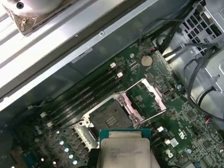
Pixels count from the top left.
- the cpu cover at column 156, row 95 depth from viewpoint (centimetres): 31.5
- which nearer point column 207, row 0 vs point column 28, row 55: point column 207, row 0
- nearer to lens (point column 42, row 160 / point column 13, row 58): point column 42, row 160
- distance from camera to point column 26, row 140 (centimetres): 32.3
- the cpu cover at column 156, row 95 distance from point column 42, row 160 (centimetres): 22.9
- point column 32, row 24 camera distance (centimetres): 35.3
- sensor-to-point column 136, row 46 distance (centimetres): 32.9
